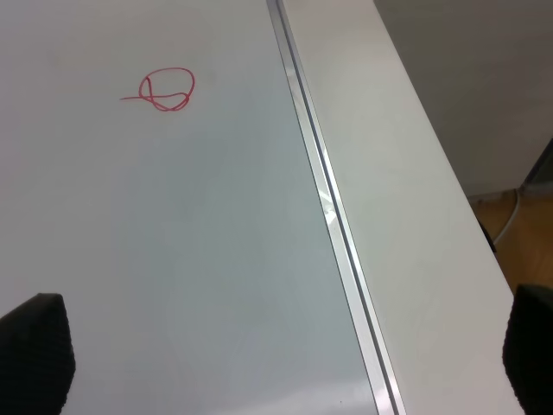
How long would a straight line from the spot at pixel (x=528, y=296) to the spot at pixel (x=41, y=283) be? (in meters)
approximately 0.354 meters
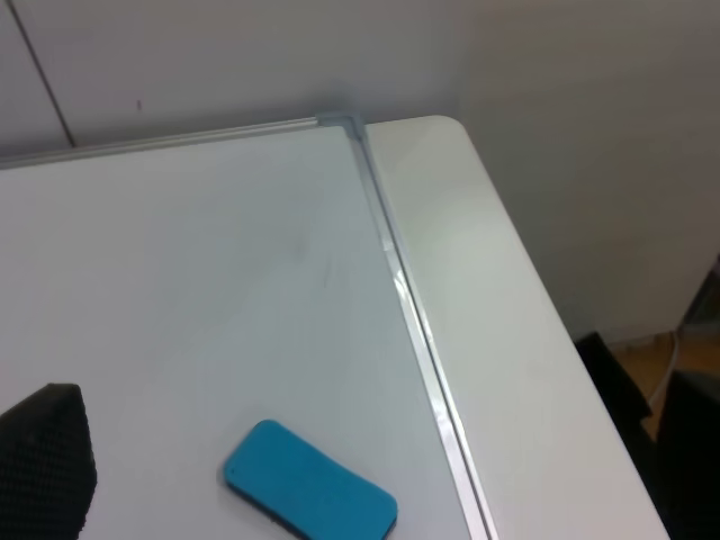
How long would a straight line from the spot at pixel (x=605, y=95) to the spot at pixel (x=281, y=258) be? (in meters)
approximately 0.465 meters
